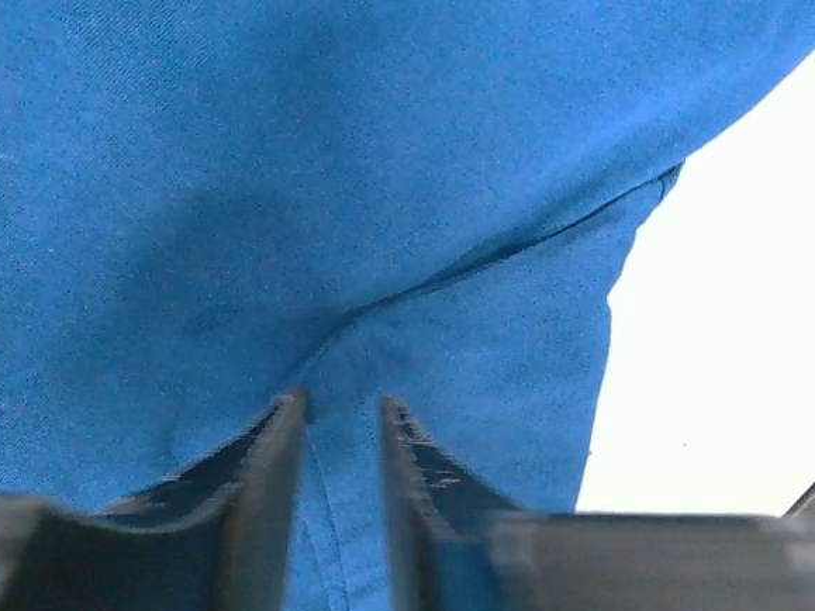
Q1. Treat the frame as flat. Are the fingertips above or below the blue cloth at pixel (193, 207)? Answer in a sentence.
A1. In the frame, the fingertips are below the blue cloth at pixel (193, 207).

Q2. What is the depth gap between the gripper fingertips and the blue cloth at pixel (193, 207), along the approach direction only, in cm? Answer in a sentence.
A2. Counting only the direction the gripper points, the blue cloth at pixel (193, 207) is ahead of the jaw tips by 2.6 cm.

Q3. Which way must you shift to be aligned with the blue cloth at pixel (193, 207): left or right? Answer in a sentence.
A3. Relative to the end effector, the blue cloth at pixel (193, 207) falls on the left.

